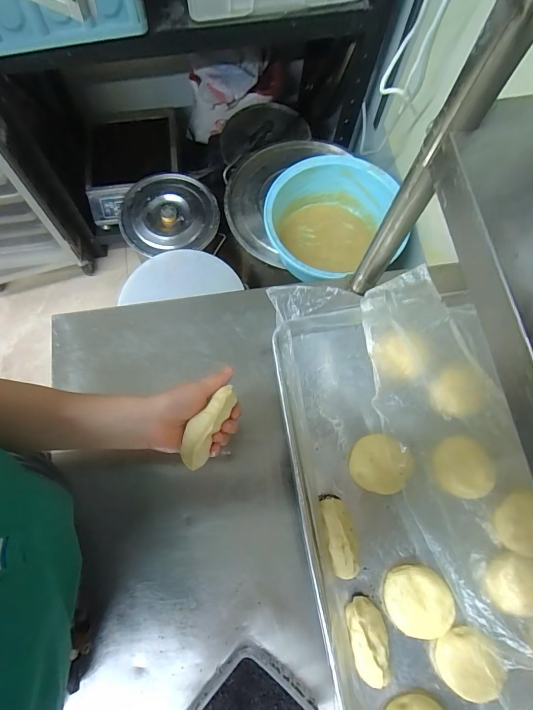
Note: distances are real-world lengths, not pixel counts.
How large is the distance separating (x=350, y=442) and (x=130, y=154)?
1.59 meters

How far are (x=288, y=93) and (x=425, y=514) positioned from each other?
1.61 metres

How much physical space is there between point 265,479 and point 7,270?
1.42m

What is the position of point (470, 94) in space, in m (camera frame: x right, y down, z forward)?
(0.162, -0.208, 0.330)

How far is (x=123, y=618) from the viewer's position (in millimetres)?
451

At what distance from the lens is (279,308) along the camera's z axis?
1.807 ft

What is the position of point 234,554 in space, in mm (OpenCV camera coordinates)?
(-47, 283, 495)

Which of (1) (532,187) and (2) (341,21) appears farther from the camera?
(2) (341,21)

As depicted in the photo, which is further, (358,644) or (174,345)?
(174,345)

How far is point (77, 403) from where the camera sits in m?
0.37

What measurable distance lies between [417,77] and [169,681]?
4.017 ft

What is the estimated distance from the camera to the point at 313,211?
1151 mm

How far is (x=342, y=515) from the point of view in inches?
18.92

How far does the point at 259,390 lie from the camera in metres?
0.58

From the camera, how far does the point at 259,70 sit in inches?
57.38

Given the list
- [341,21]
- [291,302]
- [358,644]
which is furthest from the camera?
[341,21]

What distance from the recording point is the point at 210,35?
3.199ft

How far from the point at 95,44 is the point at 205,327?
2.573 feet

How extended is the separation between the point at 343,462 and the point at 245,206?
919 millimetres

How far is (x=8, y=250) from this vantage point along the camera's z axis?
1322 millimetres

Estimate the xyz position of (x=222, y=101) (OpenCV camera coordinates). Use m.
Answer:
(-0.178, -0.960, 1.474)

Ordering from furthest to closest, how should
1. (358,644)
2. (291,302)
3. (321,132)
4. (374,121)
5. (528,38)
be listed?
1. (321,132)
2. (374,121)
3. (291,302)
4. (358,644)
5. (528,38)

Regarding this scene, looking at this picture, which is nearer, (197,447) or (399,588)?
(197,447)
